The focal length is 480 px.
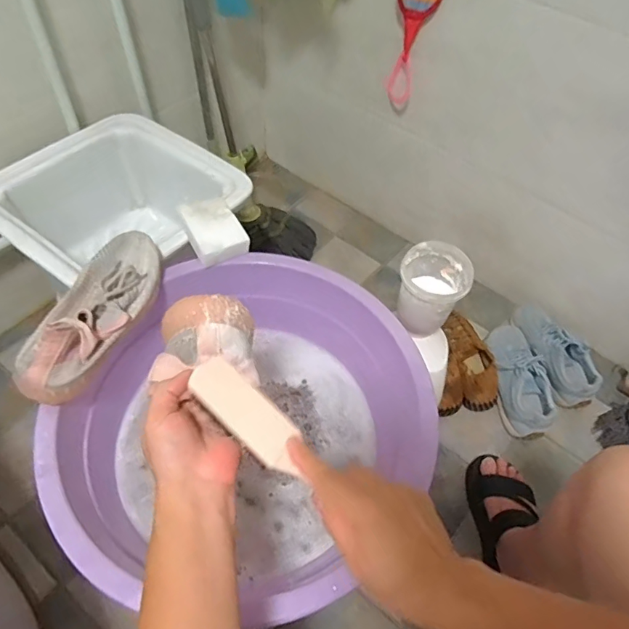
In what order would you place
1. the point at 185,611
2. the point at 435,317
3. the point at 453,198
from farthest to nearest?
the point at 453,198
the point at 435,317
the point at 185,611

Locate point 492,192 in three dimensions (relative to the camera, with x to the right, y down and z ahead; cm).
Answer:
(35.7, -24.3, 96.2)

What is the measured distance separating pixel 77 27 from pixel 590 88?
0.80 meters

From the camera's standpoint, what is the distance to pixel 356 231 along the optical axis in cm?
119.2

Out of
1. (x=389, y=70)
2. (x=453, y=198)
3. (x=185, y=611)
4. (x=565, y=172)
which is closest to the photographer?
(x=185, y=611)

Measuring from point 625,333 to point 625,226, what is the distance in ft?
0.77

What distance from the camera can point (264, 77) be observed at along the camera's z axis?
1136 mm

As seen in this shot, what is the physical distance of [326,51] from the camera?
999 mm

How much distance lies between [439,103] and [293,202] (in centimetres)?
44.1

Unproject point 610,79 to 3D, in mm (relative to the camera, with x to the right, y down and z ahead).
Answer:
(442, -351, 717)

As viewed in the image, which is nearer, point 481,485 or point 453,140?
point 481,485

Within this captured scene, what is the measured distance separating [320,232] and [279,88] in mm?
352

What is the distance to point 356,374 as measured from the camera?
72.5 cm

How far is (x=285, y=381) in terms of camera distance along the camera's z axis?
2.375 ft

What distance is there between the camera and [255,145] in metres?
1.29

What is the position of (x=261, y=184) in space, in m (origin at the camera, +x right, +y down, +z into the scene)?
(-0.130, -0.319, 1.184)

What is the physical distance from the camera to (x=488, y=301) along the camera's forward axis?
1.09 m

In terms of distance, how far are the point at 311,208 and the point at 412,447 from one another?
0.79 m

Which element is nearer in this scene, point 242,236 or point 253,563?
point 253,563

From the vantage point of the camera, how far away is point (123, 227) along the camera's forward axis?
2.990 ft

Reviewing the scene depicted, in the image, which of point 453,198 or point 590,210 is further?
point 453,198

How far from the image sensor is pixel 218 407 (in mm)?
373

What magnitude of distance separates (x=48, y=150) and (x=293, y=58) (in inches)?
22.32
